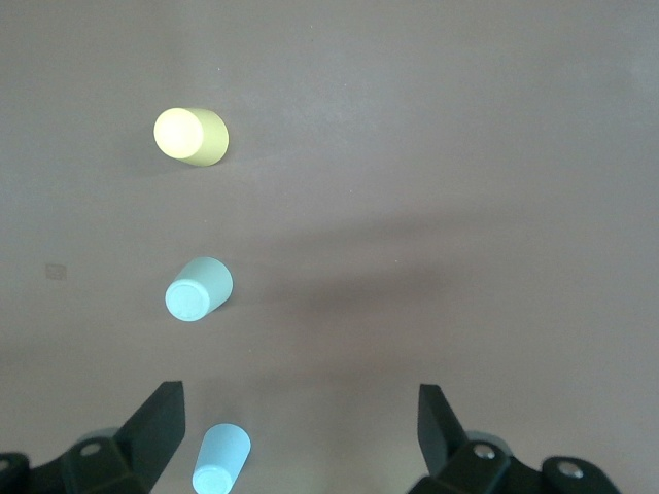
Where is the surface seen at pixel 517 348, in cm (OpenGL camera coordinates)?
(27.9, -15.1, -59.8)

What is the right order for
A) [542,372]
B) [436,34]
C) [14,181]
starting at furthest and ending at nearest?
[542,372] → [14,181] → [436,34]

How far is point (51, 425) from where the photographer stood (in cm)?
62.6

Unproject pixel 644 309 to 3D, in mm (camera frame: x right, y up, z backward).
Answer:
(462, -90, -584)

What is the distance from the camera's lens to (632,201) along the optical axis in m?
0.551

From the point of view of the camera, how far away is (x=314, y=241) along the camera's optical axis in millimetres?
564

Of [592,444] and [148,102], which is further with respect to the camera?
[592,444]

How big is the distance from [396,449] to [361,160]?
1.497 feet

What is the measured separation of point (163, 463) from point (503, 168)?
1.755 ft

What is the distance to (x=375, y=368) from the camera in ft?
1.987

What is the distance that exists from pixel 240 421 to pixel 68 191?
42.3 centimetres

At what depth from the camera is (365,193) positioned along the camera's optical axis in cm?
55.0

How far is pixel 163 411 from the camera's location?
0.129 m

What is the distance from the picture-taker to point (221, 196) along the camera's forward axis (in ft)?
1.810

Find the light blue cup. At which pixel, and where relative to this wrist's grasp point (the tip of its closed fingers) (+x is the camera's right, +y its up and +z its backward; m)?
(220, 461), offset (-0.144, -0.237, -0.387)

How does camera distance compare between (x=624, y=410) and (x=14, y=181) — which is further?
(x=624, y=410)

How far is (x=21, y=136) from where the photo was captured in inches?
21.04

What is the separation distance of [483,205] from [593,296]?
219 millimetres
